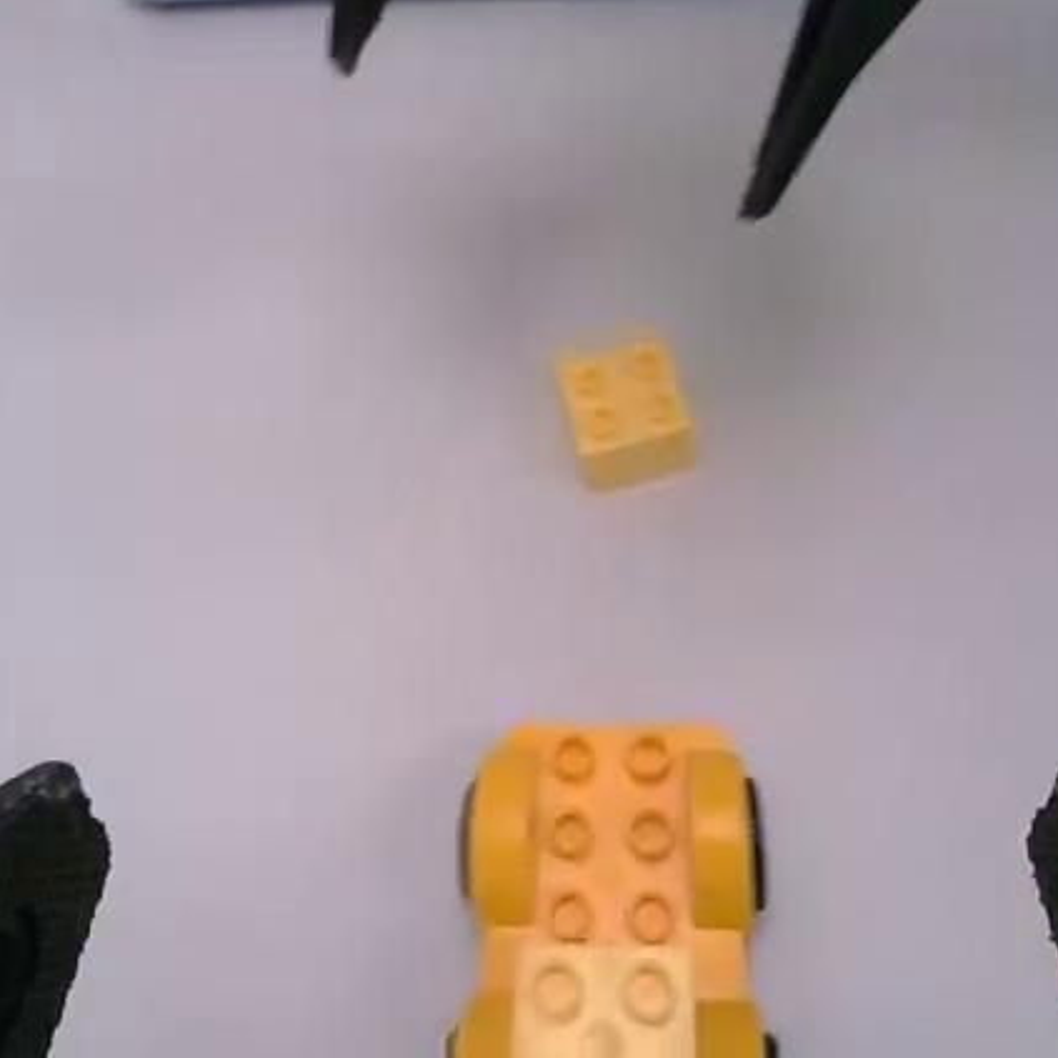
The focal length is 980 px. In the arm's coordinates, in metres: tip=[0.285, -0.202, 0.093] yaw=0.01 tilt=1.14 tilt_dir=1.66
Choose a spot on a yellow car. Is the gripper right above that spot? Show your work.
Yellow car: pixel (611, 844)
Going straight down, the gripper lands at: (655, 1000)
Offset right in the picture ~ -0.009 m
Offset up in the picture ~ 0.032 m
Picture right, in the arm's axes = (cos(yaw), sin(yaw)) = (cos(0.01), sin(0.01)) = (1.000, 0.010)
Picture up, in the arm's axes = (-sin(yaw), cos(yaw)) = (-0.010, 1.000)
Move = offset right * picture right + offset up * picture up = -0.009 * (1.000, 0.010) + 0.032 * (-0.010, 1.000) = (-0.009, 0.032) m
New position = tip + move = (0.285, -0.202) + (-0.009, 0.032) = (0.276, -0.170) m
Length of the move = sqrt((-0.009)**2 + 0.032**2) = 0.033 m
Lined up (within 0.02 m)? 0.033 >= 0.02, so no
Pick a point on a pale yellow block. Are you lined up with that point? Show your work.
Pale yellow block: pixel (589, 1001)
Going straight down, the gripper lands at: (655, 1000)
Offset right in the picture ~ -0.012 m
Offset up in the picture ~ 0.001 m
Picture right, in the arm's axes = (cos(yaw), sin(yaw)) = (cos(0.01), sin(0.01)) = (1.000, 0.010)
Picture up, in the arm's axes = (-sin(yaw), cos(yaw)) = (-0.010, 1.000)
Move = offset right * picture right + offset up * picture up = -0.012 * (1.000, 0.010) + 0.001 * (-0.010, 1.000) = (-0.012, 0.001) m
New position = tip + move = (0.285, -0.202) + (-0.012, 0.001) = (0.273, -0.201) m
Length of the move = sqrt((-0.012)**2 + 0.001**2) = 0.012 m
Lined up (within 0.02 m)? 0.012 < 0.02, so yes
